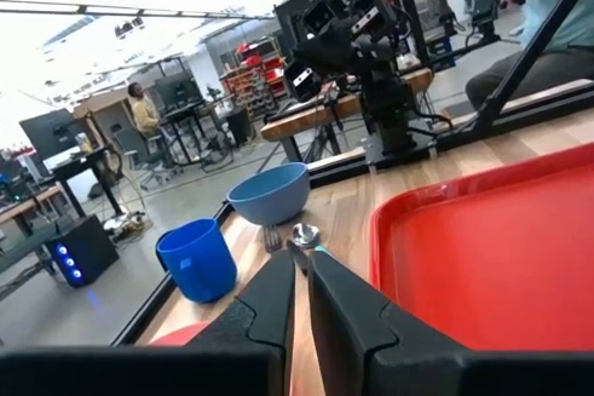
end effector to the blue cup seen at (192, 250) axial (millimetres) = 354
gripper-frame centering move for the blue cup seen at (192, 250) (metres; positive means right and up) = (-0.110, -0.172)
